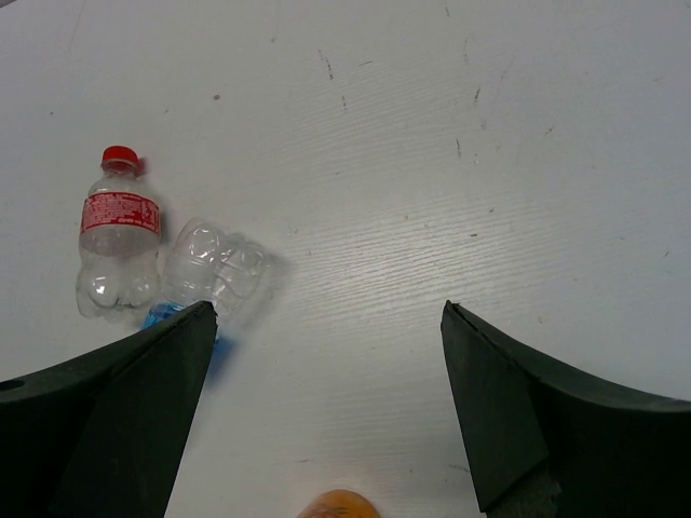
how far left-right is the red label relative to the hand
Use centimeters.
left: 19.2
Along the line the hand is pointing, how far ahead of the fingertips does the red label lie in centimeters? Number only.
16.9
